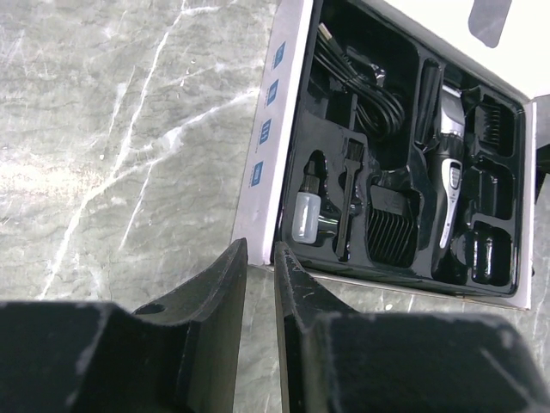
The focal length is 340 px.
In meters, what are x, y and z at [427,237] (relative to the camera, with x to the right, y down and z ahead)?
(0.120, 0.023, 0.262)

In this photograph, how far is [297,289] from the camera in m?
0.091

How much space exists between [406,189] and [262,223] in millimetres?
129

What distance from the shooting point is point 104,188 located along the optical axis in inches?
8.27

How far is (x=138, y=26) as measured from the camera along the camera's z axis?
0.744 ft

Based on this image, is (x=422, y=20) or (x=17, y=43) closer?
(x=17, y=43)

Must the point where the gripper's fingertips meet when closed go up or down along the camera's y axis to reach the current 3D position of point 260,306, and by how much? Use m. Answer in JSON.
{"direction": "down", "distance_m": 0.055}

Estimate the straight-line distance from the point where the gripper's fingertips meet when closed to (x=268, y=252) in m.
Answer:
0.040

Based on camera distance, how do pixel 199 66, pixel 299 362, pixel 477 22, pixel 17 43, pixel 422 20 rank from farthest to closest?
pixel 477 22
pixel 422 20
pixel 199 66
pixel 17 43
pixel 299 362

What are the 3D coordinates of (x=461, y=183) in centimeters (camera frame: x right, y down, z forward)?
(16.6, -2.2, 29.5)

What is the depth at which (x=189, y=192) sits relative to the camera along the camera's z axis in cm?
23.4

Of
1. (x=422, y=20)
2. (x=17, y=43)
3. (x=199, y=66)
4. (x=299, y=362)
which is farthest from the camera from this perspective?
(x=422, y=20)

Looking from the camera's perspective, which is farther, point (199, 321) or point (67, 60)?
point (67, 60)

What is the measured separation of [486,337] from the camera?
32 millimetres

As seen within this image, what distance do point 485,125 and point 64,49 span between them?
350 millimetres

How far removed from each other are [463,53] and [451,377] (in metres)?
0.332

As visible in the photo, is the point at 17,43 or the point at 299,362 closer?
the point at 299,362

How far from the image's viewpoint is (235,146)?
25.2 centimetres

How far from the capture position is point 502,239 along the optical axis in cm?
31.2

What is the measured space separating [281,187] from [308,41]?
0.326 feet

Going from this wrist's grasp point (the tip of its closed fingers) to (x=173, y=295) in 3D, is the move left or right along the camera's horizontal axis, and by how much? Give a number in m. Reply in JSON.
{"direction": "left", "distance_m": 0.020}

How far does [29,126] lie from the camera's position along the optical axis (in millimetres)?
195

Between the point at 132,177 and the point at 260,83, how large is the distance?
0.402 feet

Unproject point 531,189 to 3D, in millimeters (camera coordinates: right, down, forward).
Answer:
(248, -18, 320)

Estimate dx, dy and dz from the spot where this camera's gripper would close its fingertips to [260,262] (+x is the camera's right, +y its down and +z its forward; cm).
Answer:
(-0.1, 1.2, 3.9)

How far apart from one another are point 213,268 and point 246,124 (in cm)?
17.2

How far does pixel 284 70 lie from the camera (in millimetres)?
220
